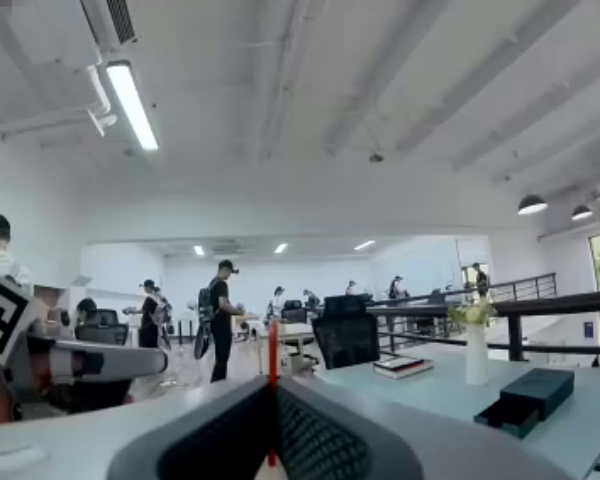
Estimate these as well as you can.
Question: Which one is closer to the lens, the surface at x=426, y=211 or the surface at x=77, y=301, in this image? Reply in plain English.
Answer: the surface at x=77, y=301

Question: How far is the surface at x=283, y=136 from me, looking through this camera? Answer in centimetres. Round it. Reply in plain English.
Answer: Its depth is about 380 cm.

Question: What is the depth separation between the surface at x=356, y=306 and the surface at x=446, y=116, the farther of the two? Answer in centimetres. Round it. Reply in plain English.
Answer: Looks like 165 cm.

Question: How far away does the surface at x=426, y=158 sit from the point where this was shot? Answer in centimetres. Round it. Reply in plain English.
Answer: It's about 491 cm away.

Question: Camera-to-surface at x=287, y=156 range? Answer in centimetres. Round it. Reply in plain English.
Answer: Looks like 415 cm.

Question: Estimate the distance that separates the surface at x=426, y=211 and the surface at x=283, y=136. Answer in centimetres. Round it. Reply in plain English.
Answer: It comes to 298 cm.

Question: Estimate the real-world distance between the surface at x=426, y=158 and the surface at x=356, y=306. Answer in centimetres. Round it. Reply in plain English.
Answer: Roughly 426 cm.

